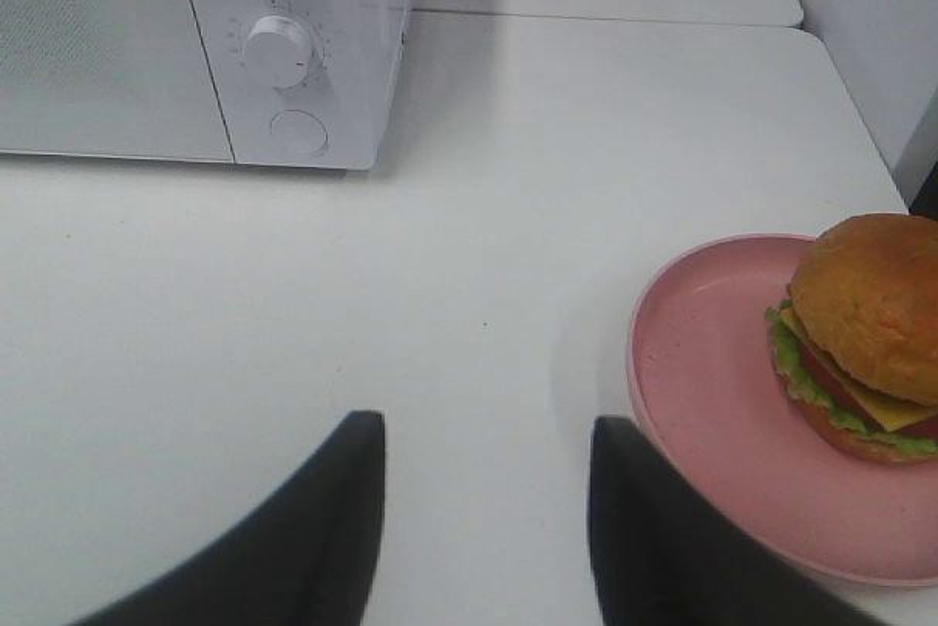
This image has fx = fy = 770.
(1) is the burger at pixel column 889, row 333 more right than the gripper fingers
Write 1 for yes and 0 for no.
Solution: 1
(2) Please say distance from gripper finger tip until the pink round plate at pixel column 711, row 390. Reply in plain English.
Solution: It measures 31.2 centimetres.
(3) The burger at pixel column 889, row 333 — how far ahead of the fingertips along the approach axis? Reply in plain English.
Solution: The burger at pixel column 889, row 333: 19.0 centimetres.
